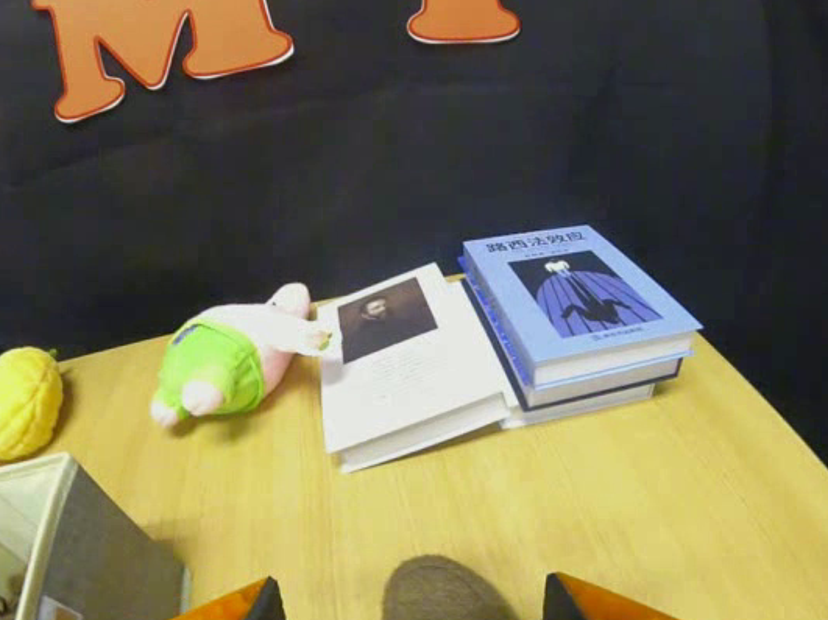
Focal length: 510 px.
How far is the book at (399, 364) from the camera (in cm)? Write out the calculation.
True span ~ 17.0 cm
Opposite edges: (321, 391), (485, 336)
Span in the image = sqrt((485 - 321)**2 + (391 - 336)**2) = 173 px
Depth = focal length * true span / span in the image = 510 * 17.0 / 173 = 50.1 cm
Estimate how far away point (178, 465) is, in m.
0.48
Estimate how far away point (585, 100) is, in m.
0.63
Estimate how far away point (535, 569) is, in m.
0.35
